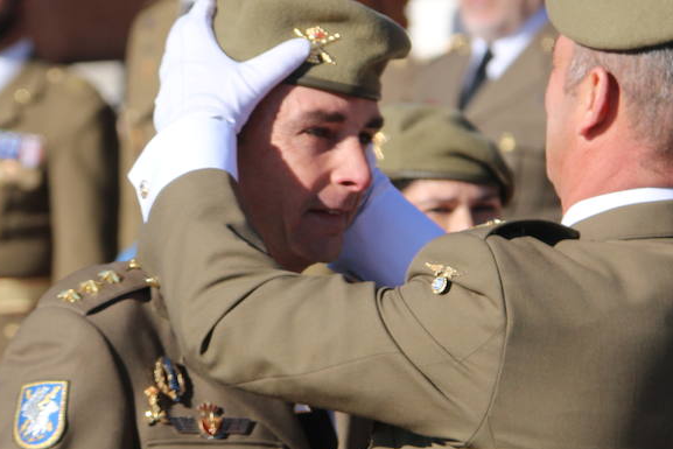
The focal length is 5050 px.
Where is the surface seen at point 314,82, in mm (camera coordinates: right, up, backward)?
(-27, 173, -6143)

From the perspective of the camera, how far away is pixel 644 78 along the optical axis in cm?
552

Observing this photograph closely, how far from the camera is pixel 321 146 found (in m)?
6.18

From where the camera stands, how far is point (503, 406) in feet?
17.3

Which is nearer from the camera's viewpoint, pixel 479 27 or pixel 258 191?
pixel 258 191

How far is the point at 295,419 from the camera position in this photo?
6.21m

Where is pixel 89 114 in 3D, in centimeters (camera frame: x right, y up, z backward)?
(-65, 29, -1334)

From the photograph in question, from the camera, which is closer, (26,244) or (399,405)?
(399,405)

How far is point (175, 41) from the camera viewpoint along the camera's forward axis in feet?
19.9

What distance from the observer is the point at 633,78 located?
18.1ft

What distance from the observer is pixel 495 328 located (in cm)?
525

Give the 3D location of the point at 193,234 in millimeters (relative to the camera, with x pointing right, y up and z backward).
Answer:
(-158, -12, -5560)

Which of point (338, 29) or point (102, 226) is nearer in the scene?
point (338, 29)

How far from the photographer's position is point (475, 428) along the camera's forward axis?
5302mm

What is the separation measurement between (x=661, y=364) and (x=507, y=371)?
19cm

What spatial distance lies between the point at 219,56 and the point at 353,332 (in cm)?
75

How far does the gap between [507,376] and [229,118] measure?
32.4 inches

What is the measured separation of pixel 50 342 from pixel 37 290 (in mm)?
7306

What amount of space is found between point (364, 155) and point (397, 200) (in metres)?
0.27

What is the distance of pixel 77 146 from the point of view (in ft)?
43.5

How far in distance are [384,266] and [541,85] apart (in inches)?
235
